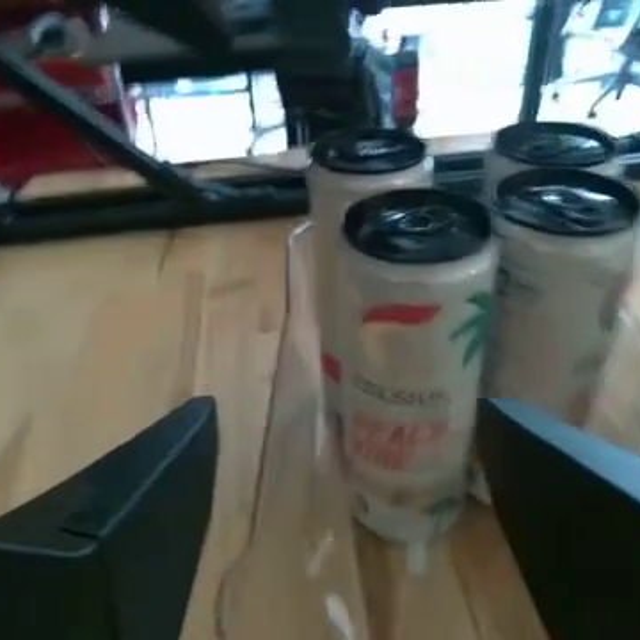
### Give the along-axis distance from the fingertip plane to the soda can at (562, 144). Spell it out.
sixteen centimetres

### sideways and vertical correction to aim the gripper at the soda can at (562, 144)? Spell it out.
right: ten centimetres; up: four centimetres

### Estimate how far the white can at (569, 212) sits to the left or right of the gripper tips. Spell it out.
right: eight centimetres

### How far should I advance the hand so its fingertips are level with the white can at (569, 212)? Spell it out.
ten centimetres

